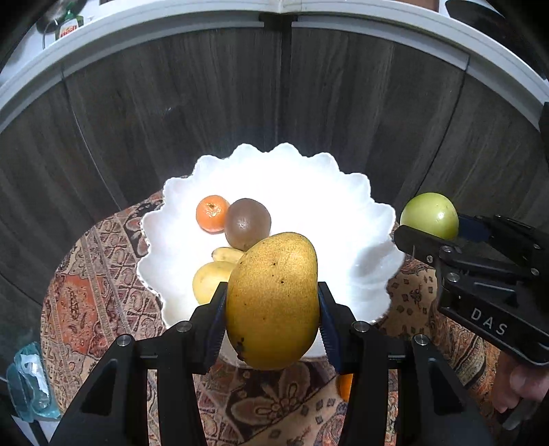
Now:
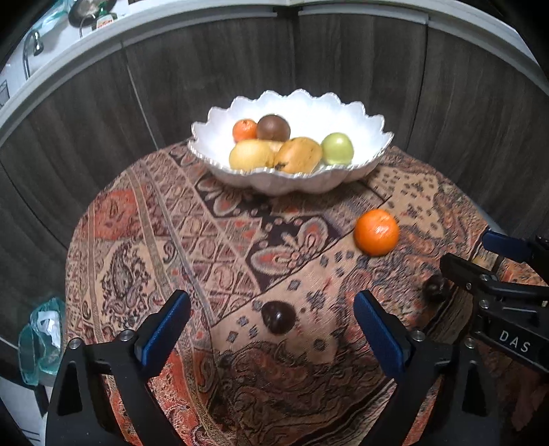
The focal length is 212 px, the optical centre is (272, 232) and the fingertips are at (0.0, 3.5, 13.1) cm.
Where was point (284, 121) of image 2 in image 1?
[262, 210]
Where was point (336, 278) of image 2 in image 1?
[315, 425]
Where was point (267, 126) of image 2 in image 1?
[239, 228]
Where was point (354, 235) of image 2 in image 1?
[336, 383]
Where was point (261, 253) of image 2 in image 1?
[241, 403]
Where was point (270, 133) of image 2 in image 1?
[242, 240]
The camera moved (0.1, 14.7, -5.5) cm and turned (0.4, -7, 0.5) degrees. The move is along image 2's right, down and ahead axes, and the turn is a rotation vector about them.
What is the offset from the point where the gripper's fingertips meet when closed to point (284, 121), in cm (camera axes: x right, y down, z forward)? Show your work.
Same point in image 1: (262, 210)
Lens distortion: too large to triangulate
Estimated depth ~ 28.7 cm
Right of the camera ~ 1.8 cm
Down from the camera ~ -16.6 cm
Offset = (right, down, depth) - fingertips = (1.8, -16.6, 28.7) - (0.0, 3.5, 13.1) = (1.8, -20.1, 15.6) cm
Would the fingertips close on that exact spot? no
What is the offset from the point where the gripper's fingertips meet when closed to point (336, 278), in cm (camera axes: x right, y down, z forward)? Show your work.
Same point in image 1: (315, 425)
Lens distortion: too large to triangulate
Estimated depth ~ 18.6 cm
Right of the camera ~ 5.9 cm
Down from the camera ~ 4.2 cm
Offset = (right, down, depth) - fingertips = (5.9, 4.2, 18.6) - (0.0, 3.5, 13.1) = (5.9, 0.7, 5.5) cm
Would the fingertips close on that exact spot? no
